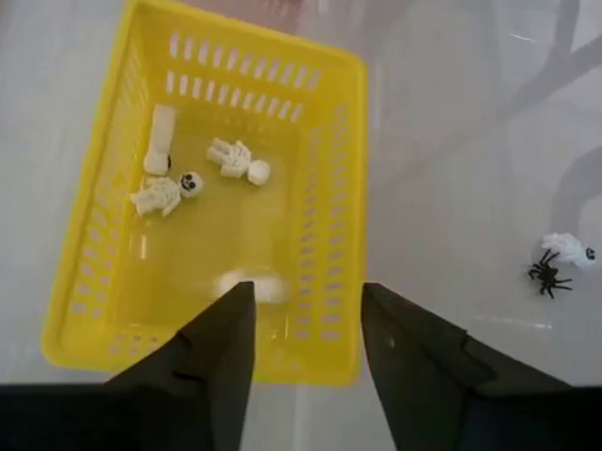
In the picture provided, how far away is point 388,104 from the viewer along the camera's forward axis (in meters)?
0.272

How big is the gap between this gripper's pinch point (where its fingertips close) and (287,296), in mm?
103

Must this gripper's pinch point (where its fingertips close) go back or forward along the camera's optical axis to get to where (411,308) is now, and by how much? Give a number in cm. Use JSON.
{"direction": "back", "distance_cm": 2.0}

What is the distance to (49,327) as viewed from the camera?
127mm

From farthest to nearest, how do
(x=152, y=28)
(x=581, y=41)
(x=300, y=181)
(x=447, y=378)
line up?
(x=581, y=41) → (x=300, y=181) → (x=152, y=28) → (x=447, y=378)

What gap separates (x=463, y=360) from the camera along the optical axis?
0.220 feet

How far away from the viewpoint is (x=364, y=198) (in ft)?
0.591

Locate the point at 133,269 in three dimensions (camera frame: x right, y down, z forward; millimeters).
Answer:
(-80, 21, 187)

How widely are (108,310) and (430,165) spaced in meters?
0.209

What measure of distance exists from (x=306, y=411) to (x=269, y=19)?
0.766ft

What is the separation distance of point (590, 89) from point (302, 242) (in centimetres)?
29.3

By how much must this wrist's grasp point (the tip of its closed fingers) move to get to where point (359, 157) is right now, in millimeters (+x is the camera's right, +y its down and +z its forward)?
(23, -51, 75)

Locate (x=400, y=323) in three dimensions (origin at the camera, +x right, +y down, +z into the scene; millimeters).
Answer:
(20, 20, 82)

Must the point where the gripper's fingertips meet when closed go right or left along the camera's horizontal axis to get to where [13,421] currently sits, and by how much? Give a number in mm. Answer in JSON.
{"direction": "left", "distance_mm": 28}

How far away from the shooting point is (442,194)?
266 mm

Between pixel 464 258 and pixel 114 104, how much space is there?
21.4 centimetres

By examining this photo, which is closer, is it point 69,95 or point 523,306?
point 69,95

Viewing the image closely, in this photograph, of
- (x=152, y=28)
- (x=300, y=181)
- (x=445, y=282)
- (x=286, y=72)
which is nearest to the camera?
(x=152, y=28)

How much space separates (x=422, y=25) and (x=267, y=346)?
9.96 inches

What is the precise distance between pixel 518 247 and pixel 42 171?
286 mm

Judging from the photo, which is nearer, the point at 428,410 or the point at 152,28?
the point at 428,410

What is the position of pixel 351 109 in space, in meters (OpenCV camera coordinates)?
(0.024, -0.056, 0.197)

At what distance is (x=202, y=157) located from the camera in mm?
214

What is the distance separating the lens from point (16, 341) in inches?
6.62

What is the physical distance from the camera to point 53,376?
16.9cm

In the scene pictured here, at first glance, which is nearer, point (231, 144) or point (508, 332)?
point (231, 144)

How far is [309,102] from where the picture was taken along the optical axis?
22.0 centimetres
